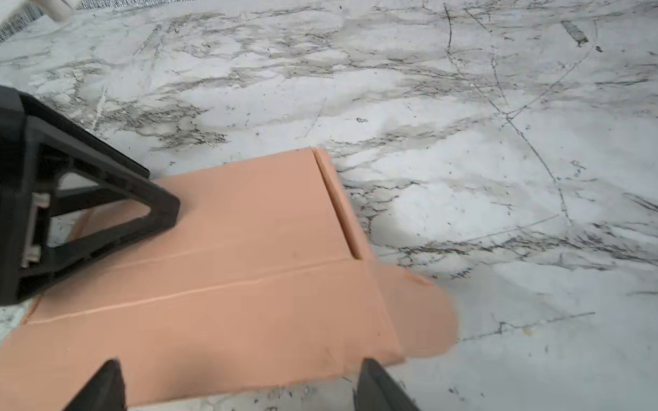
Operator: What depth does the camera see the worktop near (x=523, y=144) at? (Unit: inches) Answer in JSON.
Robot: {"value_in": 11.1}
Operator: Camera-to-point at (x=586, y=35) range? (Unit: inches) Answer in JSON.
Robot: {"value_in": 14.3}
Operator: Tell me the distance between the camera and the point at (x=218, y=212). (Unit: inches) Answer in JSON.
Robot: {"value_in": 7.2}
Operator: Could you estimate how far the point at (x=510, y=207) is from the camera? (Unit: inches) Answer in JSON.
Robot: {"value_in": 9.7}
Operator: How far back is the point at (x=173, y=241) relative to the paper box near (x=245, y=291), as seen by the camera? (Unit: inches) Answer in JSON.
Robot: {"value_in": 0.9}
